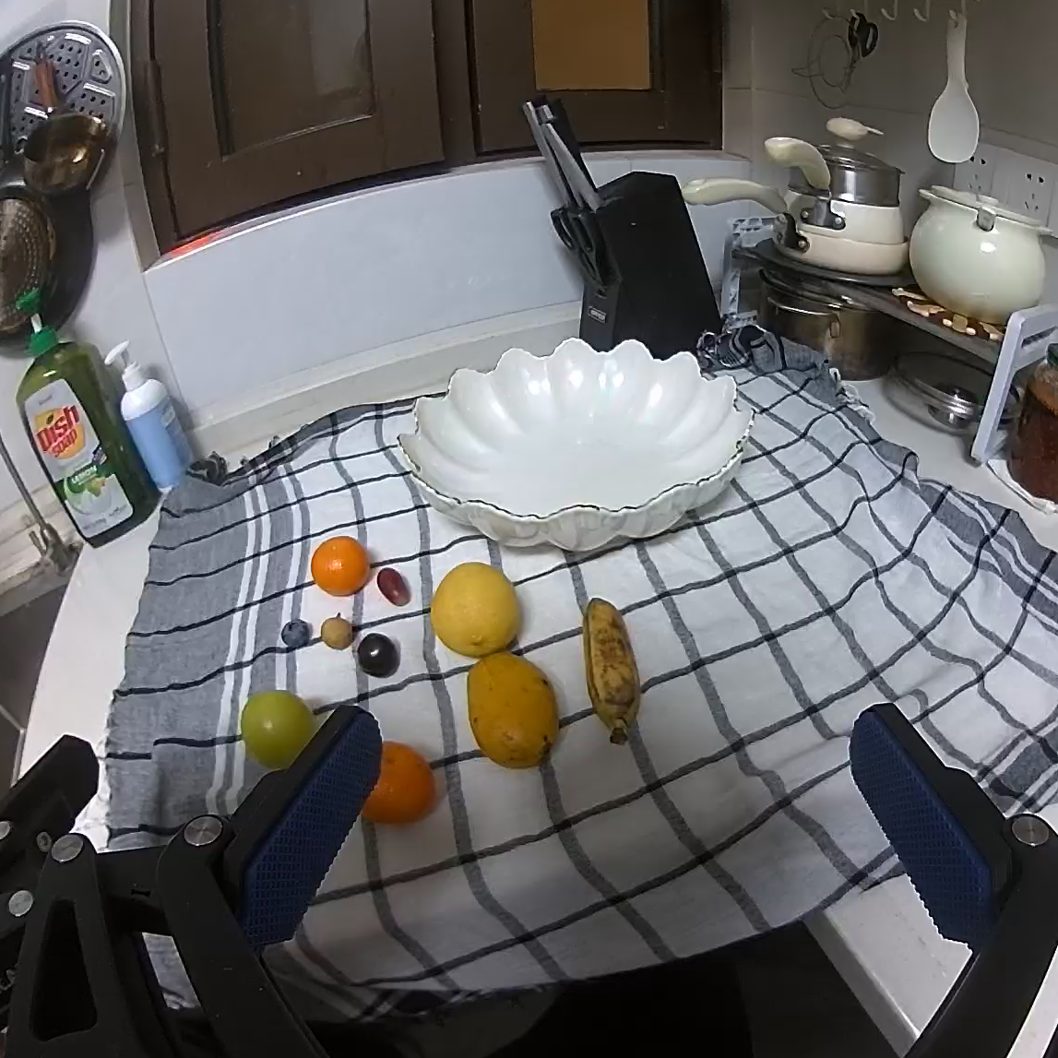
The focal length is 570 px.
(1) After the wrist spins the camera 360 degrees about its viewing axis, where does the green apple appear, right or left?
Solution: left
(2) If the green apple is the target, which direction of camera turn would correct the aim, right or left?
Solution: left
